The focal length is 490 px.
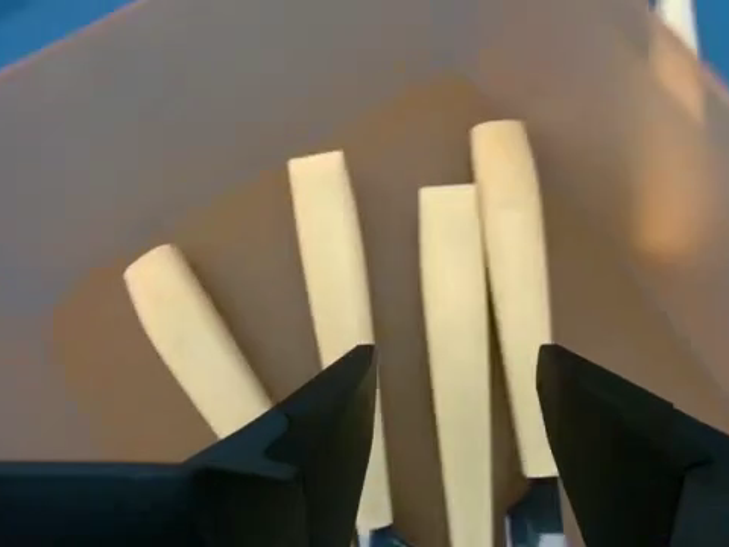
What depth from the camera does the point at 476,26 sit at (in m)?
0.178

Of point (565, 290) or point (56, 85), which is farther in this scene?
point (56, 85)

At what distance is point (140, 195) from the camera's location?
0.571 feet

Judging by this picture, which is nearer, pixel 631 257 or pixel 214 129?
pixel 631 257

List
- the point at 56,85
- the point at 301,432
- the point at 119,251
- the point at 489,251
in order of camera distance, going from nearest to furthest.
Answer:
the point at 301,432 → the point at 489,251 → the point at 119,251 → the point at 56,85

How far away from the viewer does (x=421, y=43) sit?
0.585 feet

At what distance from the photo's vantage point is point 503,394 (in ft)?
0.453

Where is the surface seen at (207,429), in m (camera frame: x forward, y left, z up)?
(0.151, 0.046, -0.047)

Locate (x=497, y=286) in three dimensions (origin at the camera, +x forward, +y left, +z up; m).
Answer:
(0.139, -0.038, -0.004)

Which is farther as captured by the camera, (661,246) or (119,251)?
(119,251)

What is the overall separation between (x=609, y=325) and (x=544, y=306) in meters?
0.025

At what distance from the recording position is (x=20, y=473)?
1.48 inches

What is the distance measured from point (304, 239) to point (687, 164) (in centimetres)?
12.8

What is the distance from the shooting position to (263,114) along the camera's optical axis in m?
0.177

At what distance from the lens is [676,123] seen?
15.8 cm

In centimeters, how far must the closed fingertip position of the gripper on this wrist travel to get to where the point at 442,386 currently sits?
2.9

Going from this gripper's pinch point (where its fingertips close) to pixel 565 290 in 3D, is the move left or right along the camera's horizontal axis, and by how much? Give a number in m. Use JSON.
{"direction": "right", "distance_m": 0.043}

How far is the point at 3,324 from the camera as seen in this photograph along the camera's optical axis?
0.549 ft

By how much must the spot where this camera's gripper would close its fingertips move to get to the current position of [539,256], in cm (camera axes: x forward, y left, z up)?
(3.1, -3.1, 2.5)

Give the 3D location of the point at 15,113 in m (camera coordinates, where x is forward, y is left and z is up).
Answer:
(0.189, 0.125, 0.058)

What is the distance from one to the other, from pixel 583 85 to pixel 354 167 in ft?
0.282

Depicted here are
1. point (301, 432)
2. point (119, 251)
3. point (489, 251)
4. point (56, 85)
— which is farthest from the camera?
point (56, 85)

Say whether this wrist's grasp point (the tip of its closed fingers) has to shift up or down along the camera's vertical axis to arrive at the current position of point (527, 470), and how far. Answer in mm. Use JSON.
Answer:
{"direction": "down", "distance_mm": 34}

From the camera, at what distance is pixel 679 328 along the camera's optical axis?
142 mm

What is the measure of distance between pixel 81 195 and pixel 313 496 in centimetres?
15.6

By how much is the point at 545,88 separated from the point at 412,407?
0.118m

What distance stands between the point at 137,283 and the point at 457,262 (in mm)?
95
